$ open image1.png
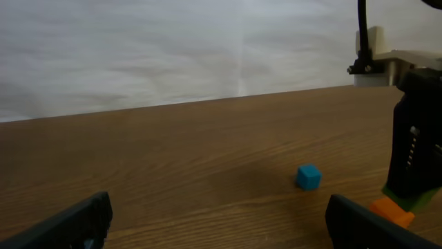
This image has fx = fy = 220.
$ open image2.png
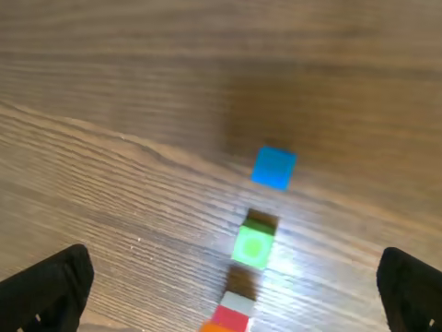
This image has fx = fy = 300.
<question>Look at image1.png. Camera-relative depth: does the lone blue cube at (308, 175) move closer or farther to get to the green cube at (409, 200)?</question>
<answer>Closer.</answer>
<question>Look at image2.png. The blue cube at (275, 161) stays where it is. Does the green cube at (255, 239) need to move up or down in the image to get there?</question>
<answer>Up.</answer>
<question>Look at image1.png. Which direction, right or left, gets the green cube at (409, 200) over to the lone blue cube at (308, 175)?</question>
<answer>Left.</answer>
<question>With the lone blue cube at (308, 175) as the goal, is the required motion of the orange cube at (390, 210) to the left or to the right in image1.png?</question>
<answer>Left.</answer>
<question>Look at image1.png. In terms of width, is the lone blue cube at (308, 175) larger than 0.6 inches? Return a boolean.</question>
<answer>True</answer>
